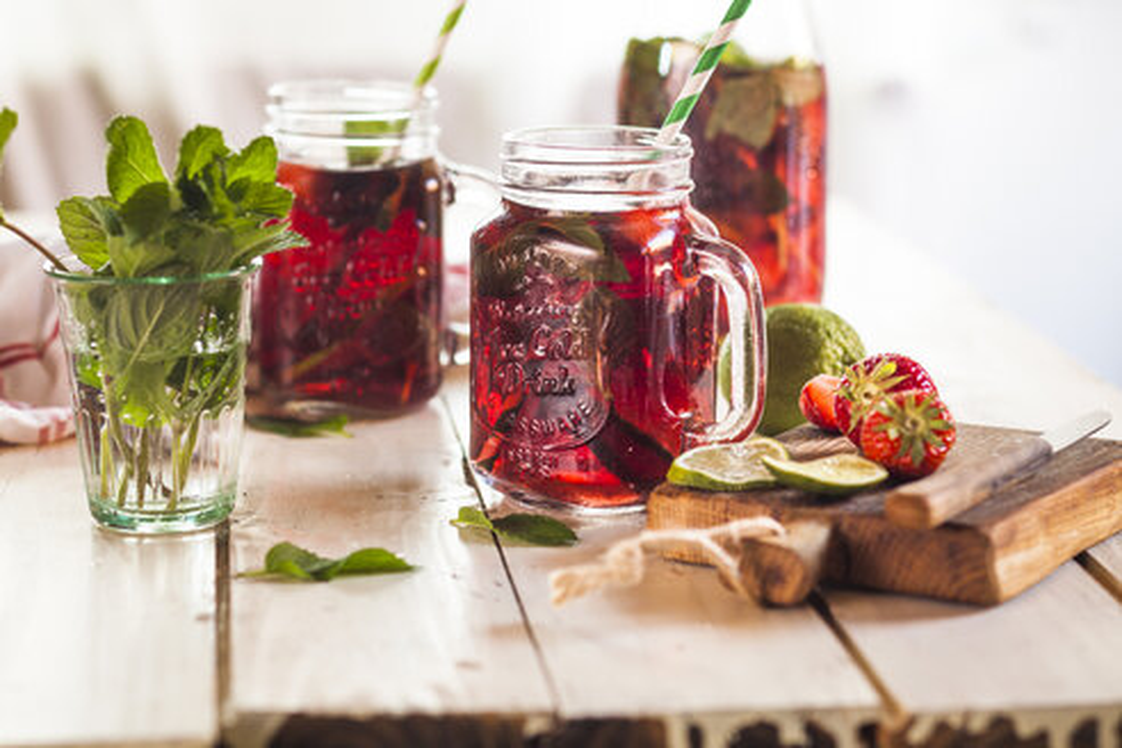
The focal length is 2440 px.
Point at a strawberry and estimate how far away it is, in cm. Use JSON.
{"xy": [874, 388], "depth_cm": 84.2}
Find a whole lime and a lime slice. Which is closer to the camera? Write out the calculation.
Whole lime: pixel (797, 359), depth ≈ 93.2 cm
Lime slice: pixel (826, 473), depth ≈ 80.7 cm
Comparison: 80.7 < 93.2
Answer: lime slice
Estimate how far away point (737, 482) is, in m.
0.808
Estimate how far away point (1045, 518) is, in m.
0.792
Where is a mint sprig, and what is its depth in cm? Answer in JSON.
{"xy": [179, 208], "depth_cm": 78.6}
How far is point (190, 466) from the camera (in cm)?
82.8
